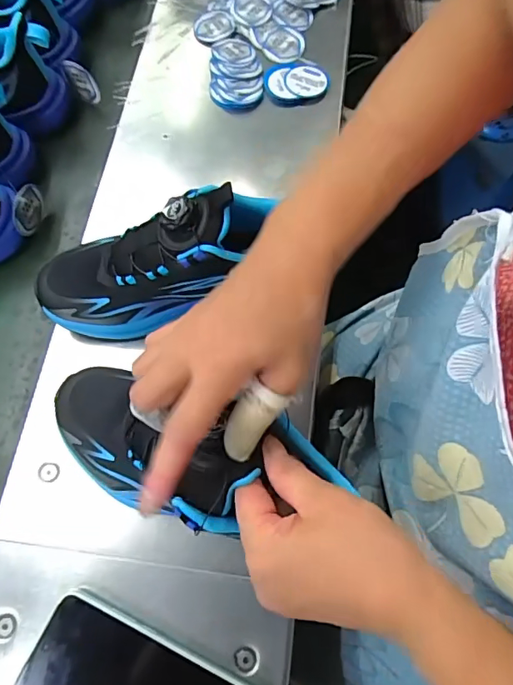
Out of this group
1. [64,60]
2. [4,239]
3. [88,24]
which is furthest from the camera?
[88,24]

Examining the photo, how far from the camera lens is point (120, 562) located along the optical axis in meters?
0.36

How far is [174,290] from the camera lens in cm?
36.6

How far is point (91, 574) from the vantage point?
0.36 m

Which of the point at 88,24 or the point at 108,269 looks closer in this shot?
the point at 108,269

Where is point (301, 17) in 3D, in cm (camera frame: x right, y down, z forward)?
(5.3, -38.4, 56.3)

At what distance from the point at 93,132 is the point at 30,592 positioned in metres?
0.47

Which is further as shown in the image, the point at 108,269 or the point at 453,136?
the point at 108,269

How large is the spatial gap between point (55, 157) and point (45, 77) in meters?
0.08

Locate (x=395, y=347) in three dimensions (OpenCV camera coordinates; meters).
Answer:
(0.094, 0.004, 0.322)

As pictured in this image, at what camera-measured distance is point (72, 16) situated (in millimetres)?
551

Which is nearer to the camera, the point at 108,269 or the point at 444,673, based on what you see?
the point at 444,673

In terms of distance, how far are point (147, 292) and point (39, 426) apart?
15.5 cm

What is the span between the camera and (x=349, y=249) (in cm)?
25.7

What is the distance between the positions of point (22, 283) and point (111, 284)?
0.489ft

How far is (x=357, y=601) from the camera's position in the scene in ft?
0.69

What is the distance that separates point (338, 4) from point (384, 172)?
1.506 ft

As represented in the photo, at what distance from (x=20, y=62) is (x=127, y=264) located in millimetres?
277

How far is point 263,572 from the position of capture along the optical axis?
0.755 feet

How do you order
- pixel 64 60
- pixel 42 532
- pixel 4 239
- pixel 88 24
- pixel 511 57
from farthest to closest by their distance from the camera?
pixel 88 24
pixel 64 60
pixel 4 239
pixel 42 532
pixel 511 57

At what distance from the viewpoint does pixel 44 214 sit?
0.50 m

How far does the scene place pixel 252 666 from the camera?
333mm

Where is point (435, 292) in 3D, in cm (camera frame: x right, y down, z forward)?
(11.0, -3.1, 29.4)
